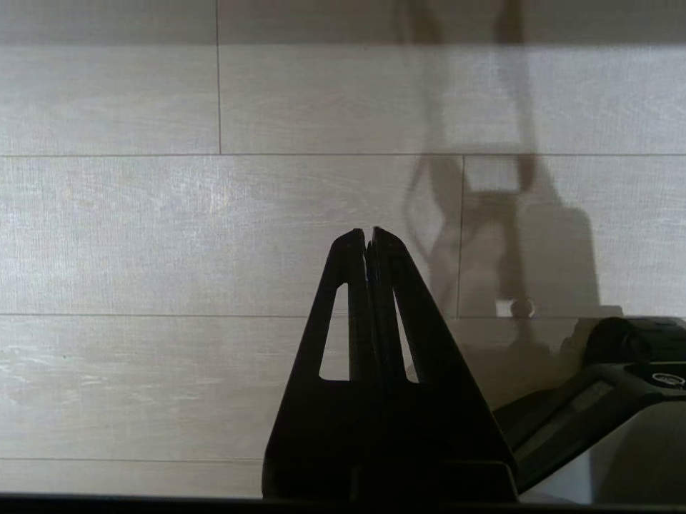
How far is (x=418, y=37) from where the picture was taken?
530 millimetres

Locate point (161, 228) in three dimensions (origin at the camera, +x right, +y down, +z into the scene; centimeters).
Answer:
(-22.1, -3.5, 56.1)

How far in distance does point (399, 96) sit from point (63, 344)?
20.37 inches

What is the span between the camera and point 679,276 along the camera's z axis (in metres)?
0.567

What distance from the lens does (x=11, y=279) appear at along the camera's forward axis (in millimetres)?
569

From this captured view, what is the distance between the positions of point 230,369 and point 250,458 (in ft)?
0.408

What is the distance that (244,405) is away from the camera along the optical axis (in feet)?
1.939

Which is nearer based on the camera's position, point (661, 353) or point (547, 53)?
point (661, 353)

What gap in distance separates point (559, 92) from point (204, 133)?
411 millimetres

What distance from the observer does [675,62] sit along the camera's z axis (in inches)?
20.97

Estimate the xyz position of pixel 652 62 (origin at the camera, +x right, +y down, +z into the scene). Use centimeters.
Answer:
(34.5, -21.7, 53.3)

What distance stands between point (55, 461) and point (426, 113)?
653 millimetres

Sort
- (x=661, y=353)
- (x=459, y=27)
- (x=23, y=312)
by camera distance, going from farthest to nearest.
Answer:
(x=23, y=312)
(x=459, y=27)
(x=661, y=353)

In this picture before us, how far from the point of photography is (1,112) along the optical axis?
0.541 metres

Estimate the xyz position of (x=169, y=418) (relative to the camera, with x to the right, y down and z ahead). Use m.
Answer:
(-0.225, 0.210, 0.594)

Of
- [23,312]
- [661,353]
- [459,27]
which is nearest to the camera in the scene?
[661,353]

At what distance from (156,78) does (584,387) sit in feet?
1.783

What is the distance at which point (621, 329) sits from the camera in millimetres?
499

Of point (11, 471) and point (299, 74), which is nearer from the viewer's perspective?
point (299, 74)

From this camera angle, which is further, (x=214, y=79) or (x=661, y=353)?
(x=214, y=79)

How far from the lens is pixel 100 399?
0.590 meters

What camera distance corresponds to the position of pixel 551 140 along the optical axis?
54.5 cm

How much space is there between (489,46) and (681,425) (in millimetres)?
413
